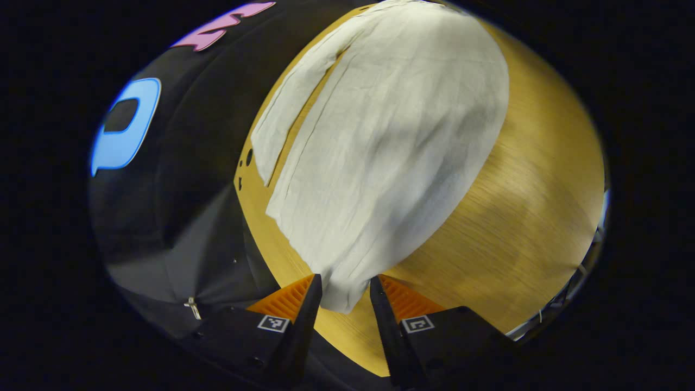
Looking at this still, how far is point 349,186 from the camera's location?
0.163 metres

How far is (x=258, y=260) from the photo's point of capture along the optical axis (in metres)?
0.575

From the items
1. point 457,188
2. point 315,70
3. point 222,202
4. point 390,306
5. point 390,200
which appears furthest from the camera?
point 222,202

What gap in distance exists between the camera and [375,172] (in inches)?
5.57

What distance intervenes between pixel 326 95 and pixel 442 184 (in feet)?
0.684

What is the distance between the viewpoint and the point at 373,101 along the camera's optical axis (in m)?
0.150

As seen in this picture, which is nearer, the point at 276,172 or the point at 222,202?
the point at 276,172

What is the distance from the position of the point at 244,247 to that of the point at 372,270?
2.019 feet

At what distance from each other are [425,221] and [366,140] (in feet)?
0.317

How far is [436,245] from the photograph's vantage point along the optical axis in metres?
0.111

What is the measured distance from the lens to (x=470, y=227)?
9.6 cm

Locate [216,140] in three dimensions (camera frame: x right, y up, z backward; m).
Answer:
(-0.420, 0.215, -0.411)

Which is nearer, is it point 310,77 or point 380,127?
point 380,127

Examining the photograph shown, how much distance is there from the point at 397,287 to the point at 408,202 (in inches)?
2.78

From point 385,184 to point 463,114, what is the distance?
8.9 centimetres

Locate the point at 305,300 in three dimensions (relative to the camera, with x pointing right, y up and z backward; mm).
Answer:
(-27, -74, -92)

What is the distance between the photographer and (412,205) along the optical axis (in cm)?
11.6

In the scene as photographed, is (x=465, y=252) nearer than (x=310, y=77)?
Yes

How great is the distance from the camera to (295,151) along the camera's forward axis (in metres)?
0.241

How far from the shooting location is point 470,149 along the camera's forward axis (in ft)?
0.303

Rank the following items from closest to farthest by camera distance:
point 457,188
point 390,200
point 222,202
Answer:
point 457,188, point 390,200, point 222,202

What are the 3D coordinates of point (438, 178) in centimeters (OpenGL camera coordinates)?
(6.3, 1.6, -10.6)

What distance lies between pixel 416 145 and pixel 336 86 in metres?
0.166
